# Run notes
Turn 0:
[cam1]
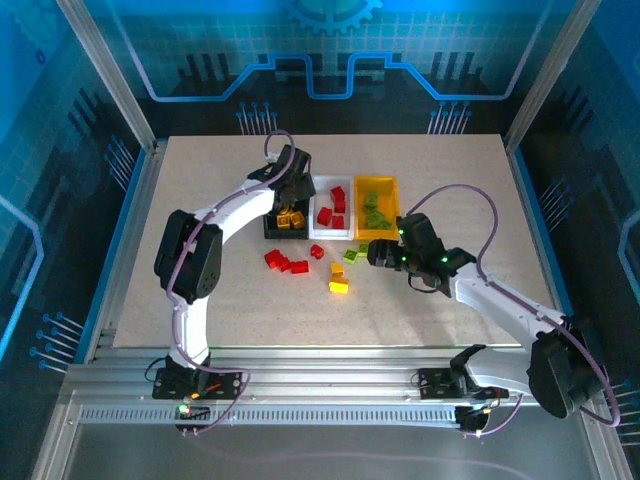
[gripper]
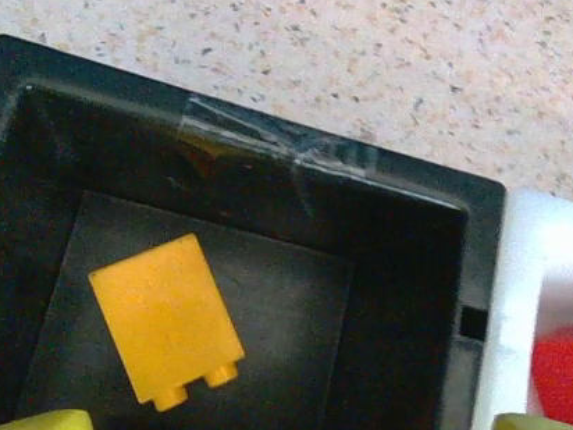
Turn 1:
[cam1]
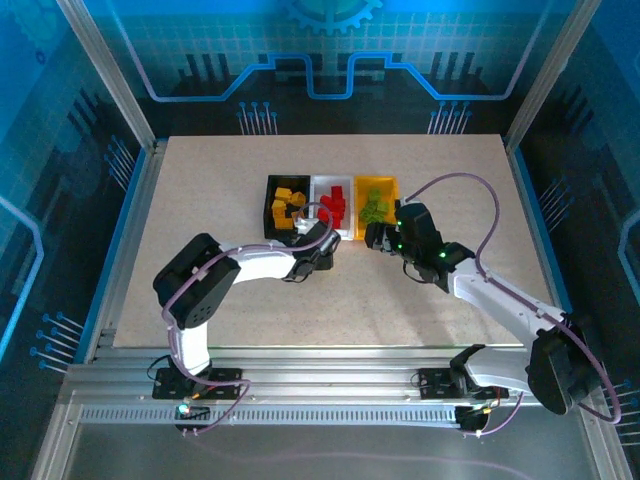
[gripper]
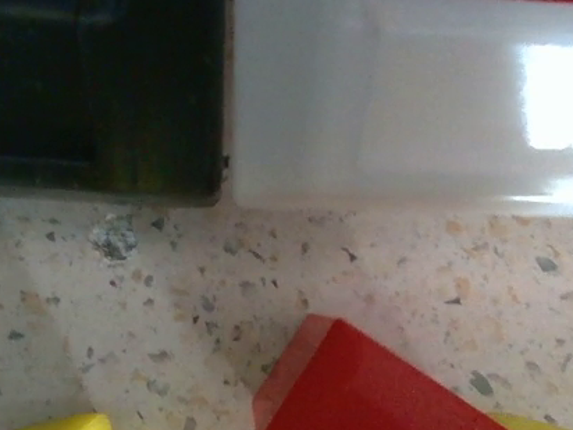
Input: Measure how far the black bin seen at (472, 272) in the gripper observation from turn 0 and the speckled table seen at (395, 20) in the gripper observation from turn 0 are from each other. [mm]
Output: approximately 141 mm
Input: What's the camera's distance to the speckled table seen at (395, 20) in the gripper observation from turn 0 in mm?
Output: approximately 228 mm
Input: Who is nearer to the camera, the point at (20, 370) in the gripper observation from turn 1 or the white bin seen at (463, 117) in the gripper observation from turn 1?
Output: the white bin seen at (463, 117) in the gripper observation from turn 1
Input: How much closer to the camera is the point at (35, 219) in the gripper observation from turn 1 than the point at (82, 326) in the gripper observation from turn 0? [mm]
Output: 75 mm
